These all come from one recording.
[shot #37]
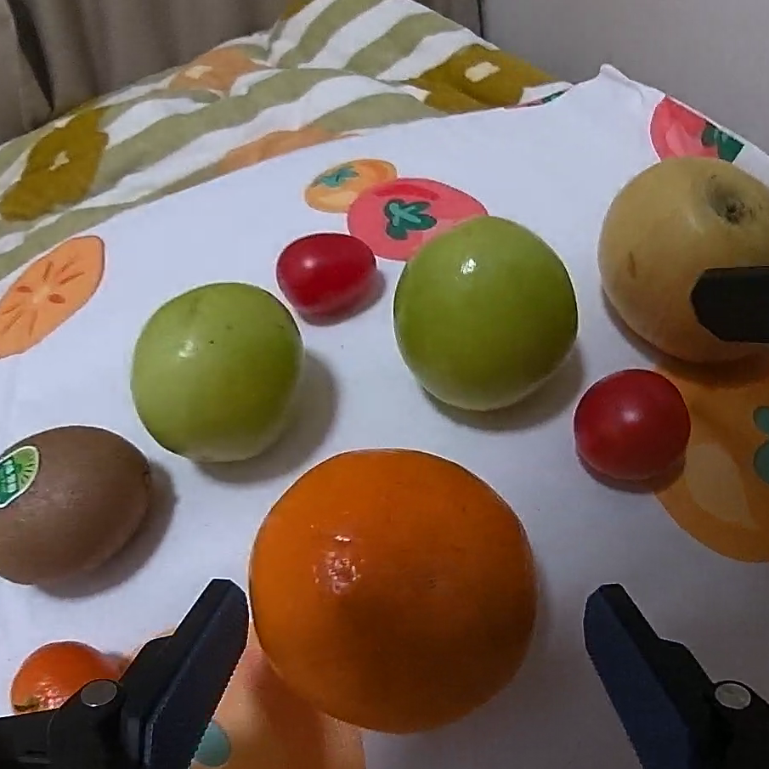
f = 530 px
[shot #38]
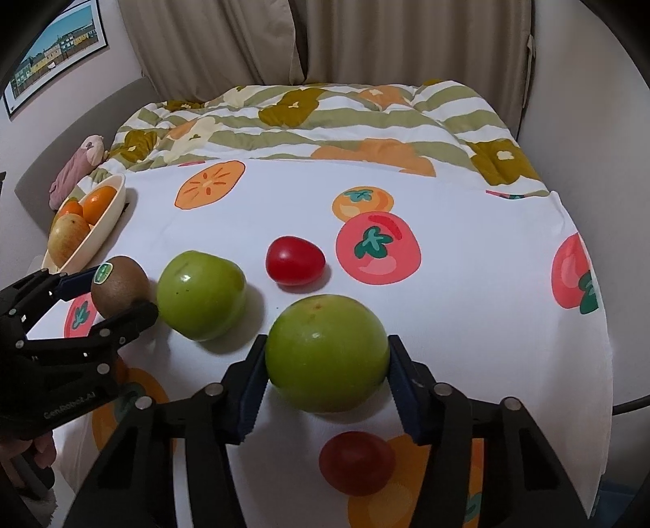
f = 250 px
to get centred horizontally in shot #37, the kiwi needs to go right.
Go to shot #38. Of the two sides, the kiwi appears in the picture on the left.
